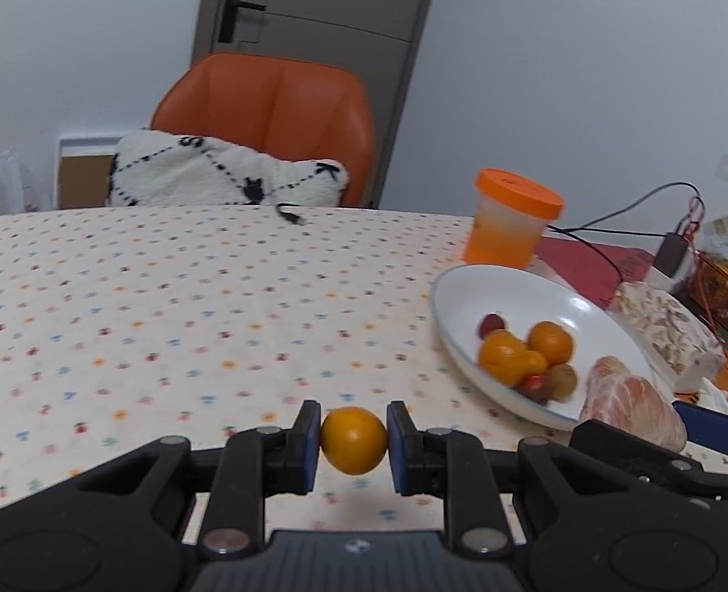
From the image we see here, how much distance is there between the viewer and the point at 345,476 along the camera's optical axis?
8.68 inches

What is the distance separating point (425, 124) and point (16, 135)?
1545 mm

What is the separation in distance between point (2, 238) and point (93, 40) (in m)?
1.27

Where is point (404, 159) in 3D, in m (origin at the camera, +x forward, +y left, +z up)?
(1.735, -0.165, 0.555)

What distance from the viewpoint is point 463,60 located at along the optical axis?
1.35 metres

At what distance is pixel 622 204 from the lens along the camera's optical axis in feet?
2.92

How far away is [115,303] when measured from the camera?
0.961ft

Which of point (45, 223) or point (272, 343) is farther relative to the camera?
point (45, 223)

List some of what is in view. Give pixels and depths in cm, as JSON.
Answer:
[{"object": "small orange fruit", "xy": [354, 440], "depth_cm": 13.1}]

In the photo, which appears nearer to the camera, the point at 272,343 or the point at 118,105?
the point at 272,343

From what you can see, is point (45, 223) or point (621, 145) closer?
point (45, 223)

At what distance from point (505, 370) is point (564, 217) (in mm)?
913

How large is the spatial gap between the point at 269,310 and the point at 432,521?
19.6 centimetres

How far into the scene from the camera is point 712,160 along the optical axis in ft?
2.16

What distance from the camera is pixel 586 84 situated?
0.93m

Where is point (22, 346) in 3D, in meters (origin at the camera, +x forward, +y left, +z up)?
(0.229, 0.229, -0.032)

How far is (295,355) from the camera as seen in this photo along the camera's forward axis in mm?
294

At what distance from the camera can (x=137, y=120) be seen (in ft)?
4.42
